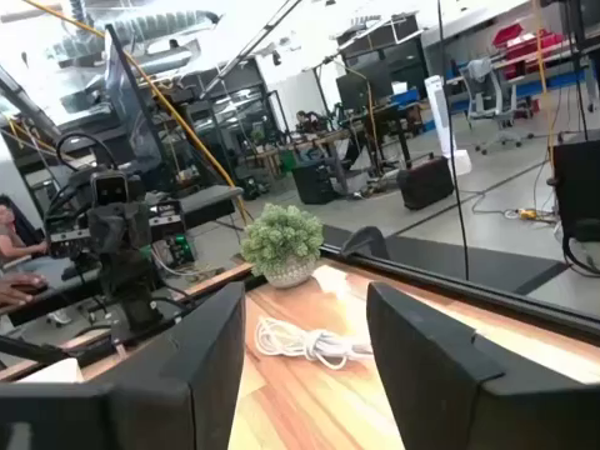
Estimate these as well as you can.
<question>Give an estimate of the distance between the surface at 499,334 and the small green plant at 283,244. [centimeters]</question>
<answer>34.5 centimeters</answer>
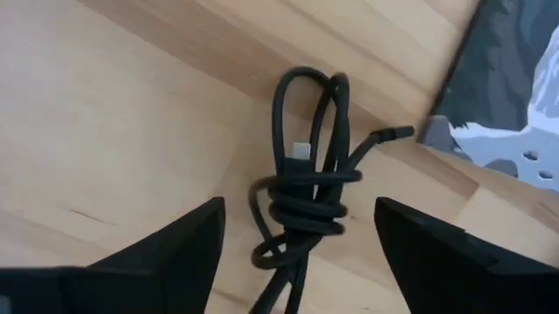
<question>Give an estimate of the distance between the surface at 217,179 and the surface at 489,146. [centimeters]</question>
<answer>17.6 centimeters</answer>
